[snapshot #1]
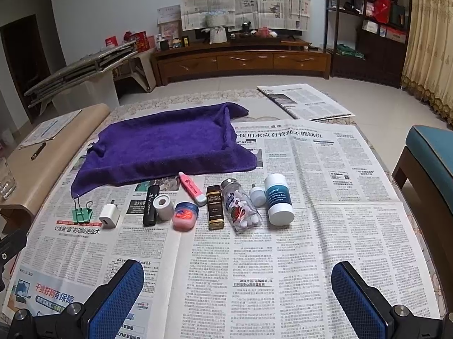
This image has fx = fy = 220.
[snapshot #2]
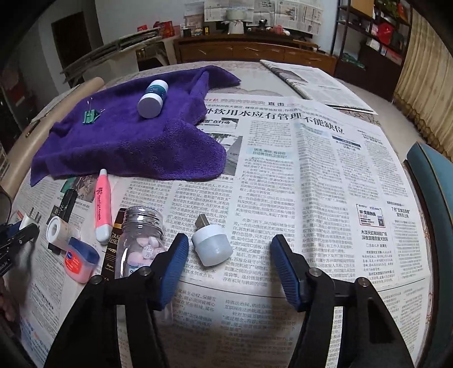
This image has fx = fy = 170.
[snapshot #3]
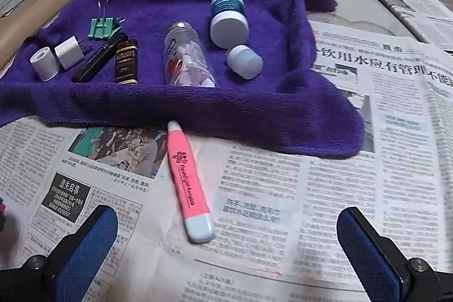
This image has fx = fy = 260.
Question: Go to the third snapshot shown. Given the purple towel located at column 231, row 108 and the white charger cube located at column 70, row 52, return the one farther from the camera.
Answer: The white charger cube

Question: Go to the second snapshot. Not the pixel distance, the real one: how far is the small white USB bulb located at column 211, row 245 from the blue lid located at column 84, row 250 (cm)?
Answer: 11 centimeters

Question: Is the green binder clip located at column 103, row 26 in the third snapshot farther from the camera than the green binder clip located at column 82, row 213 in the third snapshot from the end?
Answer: No

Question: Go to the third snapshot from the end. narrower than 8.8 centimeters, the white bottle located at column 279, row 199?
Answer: Yes

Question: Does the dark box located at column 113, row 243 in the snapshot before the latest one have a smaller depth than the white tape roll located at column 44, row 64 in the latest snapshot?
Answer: Yes

